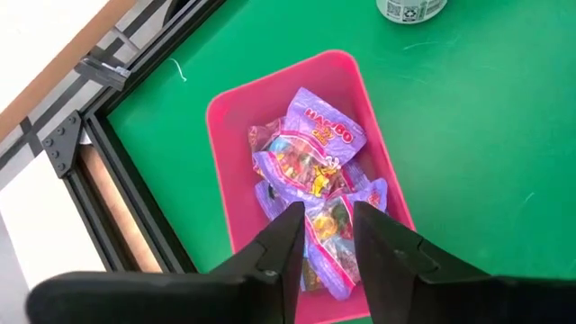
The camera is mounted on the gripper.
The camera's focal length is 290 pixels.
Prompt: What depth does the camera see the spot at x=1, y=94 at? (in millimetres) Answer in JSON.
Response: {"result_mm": 440}

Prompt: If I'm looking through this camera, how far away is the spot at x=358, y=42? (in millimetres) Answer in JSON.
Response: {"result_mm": 288}

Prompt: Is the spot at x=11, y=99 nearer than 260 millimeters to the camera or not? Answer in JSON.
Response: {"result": false}

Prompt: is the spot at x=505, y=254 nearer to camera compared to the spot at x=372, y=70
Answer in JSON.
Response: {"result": true}

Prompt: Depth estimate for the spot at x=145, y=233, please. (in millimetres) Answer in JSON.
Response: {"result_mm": 293}

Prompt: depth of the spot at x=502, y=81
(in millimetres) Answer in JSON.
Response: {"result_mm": 246}

